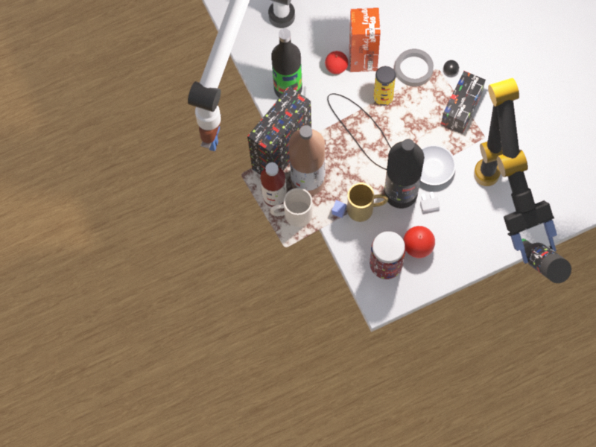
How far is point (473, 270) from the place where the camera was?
3.216 metres

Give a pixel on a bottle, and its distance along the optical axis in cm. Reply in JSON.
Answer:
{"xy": [273, 185], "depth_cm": 315.1}

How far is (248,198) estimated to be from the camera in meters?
4.251

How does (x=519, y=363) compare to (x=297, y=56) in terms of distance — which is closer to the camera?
(x=297, y=56)

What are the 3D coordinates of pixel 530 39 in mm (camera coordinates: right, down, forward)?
(623, -495, 3433)

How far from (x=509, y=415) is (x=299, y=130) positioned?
1.390 metres

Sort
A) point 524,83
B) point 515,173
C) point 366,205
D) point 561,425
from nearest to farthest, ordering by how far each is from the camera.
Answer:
point 515,173 < point 366,205 < point 524,83 < point 561,425

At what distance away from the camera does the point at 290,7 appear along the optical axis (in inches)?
135.53

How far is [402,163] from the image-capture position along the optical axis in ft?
9.960

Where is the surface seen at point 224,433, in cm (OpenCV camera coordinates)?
(-22.9, 65.6, 398.6)

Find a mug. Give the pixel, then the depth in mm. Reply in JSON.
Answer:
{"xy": [296, 207], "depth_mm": 3278}

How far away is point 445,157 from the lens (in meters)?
3.308

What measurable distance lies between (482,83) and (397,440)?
123.9 cm

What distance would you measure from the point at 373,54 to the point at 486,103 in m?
0.331

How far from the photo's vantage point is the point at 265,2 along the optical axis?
11.445ft

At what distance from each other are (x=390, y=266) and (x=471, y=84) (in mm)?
553

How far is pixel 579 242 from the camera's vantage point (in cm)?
417.4

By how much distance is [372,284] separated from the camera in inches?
126.31

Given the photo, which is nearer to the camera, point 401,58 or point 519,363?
point 401,58
